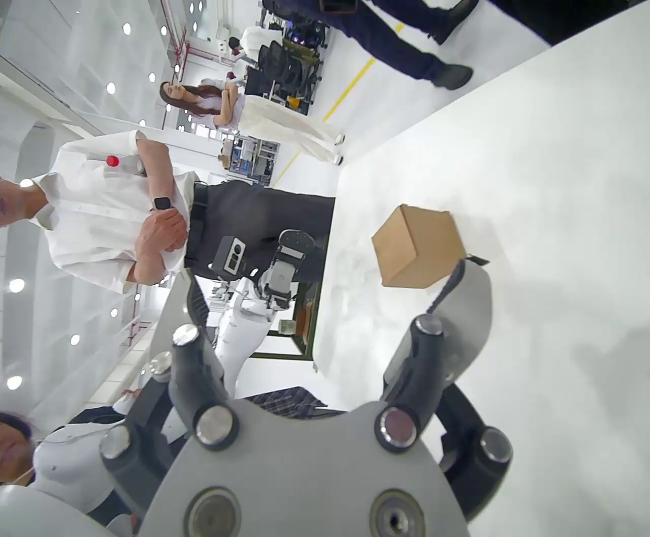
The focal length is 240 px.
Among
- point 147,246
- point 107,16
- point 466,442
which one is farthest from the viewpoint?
point 107,16

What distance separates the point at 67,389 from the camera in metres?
3.728

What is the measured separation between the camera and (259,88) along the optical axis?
3588mm

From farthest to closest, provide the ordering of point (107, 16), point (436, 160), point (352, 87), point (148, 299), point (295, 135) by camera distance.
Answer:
point (148, 299) > point (107, 16) > point (352, 87) > point (295, 135) > point (436, 160)

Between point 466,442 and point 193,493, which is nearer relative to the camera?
point 193,493

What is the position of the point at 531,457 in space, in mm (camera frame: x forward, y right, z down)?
(202, 207, 192)

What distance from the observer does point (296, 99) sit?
3.595 meters

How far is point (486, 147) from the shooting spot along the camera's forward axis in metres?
0.297

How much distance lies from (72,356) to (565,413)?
19.765 ft

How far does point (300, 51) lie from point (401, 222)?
4118 millimetres

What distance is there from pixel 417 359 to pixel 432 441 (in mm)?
355

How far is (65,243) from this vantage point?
62.8 centimetres

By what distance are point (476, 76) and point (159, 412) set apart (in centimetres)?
150.7

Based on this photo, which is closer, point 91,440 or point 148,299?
point 91,440

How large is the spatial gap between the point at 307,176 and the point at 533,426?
3149 mm

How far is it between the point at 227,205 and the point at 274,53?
344.7 cm

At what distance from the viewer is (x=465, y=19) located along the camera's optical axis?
1.103 m

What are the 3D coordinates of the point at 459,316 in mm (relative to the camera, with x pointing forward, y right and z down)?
(83, 51, 21)

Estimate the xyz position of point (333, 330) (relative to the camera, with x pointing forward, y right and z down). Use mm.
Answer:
(652, 45, 197)

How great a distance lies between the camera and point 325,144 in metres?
2.266

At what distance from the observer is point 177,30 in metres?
5.037

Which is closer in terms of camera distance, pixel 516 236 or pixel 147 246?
pixel 516 236

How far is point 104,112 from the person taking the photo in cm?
401.7
